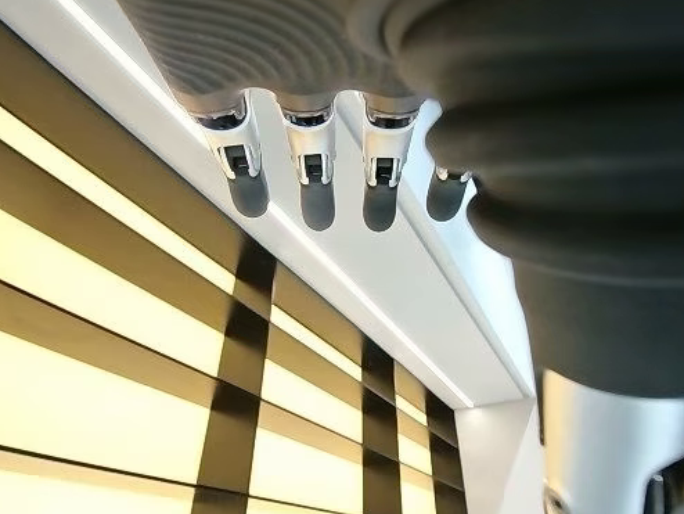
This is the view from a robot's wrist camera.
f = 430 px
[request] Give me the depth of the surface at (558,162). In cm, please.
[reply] 7.1 centimeters
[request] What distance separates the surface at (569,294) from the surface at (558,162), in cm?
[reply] 2.7 centimeters
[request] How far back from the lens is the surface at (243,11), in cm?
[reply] 9.3 centimeters
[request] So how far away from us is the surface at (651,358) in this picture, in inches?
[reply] 3.2 inches
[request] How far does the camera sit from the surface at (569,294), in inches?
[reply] 3.3 inches
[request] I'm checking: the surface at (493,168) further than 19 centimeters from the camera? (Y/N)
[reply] N
